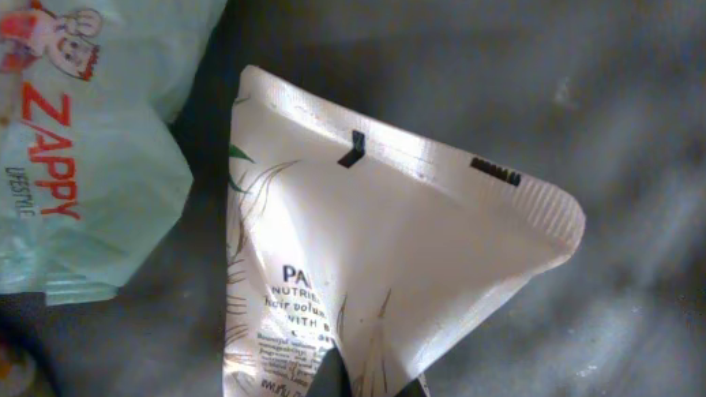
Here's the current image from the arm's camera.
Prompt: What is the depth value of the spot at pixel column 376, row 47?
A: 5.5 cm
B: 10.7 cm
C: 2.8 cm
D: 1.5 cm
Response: B

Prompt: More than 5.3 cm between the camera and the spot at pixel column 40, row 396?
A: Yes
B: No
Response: A

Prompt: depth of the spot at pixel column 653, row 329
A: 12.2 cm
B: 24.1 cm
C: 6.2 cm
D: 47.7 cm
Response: A

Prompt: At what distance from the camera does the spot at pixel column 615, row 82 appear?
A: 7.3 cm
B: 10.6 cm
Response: B

